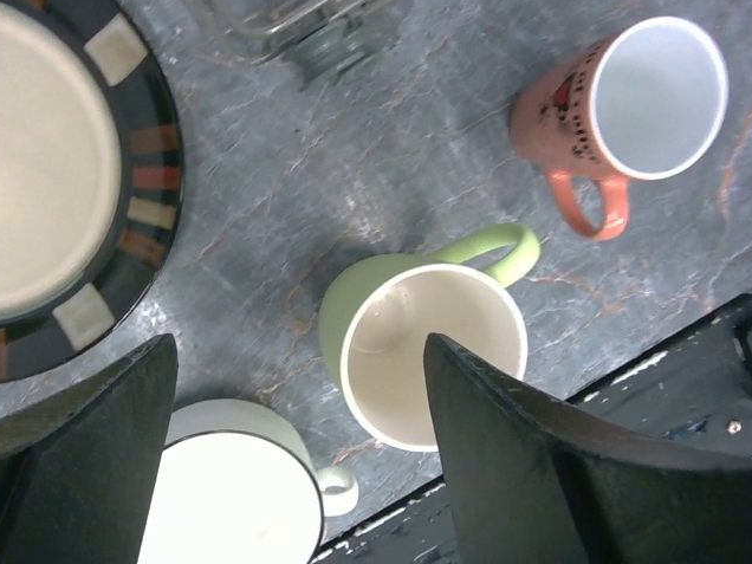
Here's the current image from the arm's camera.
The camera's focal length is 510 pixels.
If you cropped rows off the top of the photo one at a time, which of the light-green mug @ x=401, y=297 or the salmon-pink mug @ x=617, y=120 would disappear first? The salmon-pink mug.
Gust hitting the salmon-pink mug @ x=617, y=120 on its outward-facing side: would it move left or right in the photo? Left.
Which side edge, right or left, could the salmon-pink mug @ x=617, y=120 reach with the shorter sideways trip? Right.
